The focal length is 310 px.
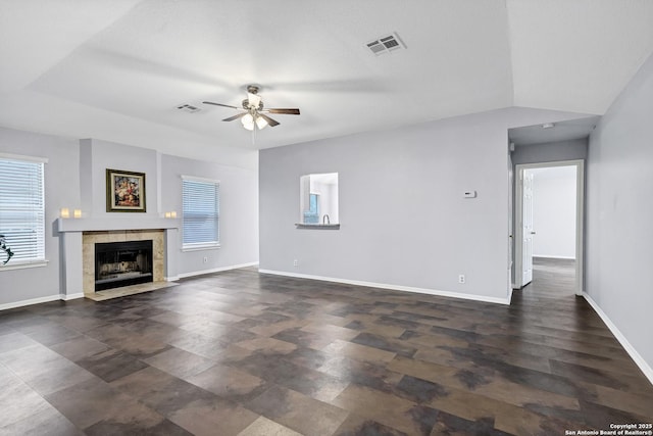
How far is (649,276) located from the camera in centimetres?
250

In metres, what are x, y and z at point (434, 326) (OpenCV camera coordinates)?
(1.27, 1.27, 3.65)

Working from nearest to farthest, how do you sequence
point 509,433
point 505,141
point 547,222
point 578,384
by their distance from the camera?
point 509,433 → point 578,384 → point 505,141 → point 547,222

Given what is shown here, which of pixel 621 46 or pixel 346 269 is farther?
pixel 346 269

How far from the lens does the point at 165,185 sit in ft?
22.0

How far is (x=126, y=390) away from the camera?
2.33 m

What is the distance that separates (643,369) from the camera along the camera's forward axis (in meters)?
2.56

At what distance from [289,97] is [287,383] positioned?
10.8 ft

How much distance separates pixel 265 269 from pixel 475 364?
17.3 ft

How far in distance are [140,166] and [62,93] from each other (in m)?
2.56

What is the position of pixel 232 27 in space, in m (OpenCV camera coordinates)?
(-0.77, -1.55, 2.53)

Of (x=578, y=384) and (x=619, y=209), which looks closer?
(x=578, y=384)

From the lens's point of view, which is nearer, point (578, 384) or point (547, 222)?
point (578, 384)

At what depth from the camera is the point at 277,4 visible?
226cm

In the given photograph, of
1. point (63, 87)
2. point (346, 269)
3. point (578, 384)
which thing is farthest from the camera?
point (346, 269)

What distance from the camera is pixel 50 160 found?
5.13 m

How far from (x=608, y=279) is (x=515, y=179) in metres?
2.44

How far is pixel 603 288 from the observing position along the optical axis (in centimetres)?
393

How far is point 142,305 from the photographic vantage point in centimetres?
466

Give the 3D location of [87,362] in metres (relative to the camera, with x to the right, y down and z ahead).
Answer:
(-2.15, 1.30, 2.79)

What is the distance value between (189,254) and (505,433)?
6.76 meters

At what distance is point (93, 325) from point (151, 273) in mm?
2735

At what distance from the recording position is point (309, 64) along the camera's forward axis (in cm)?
317
